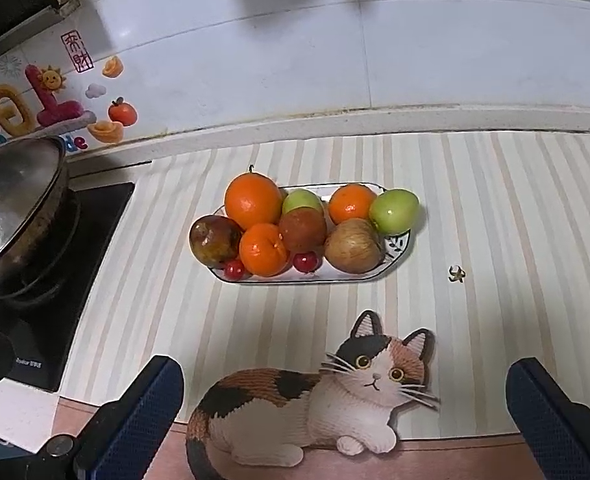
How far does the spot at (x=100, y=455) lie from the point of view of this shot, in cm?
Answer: Looks like 7.3 centimetres.
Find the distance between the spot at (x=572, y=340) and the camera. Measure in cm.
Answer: Estimated at 37.1 centimetres.
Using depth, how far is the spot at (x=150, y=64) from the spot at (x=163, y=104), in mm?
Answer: roughly 84 millimetres
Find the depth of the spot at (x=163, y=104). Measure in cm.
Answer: It's roughly 66.2 centimetres from the lens.
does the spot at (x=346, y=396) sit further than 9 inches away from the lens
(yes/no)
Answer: Yes
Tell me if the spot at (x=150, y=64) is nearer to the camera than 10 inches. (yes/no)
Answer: No
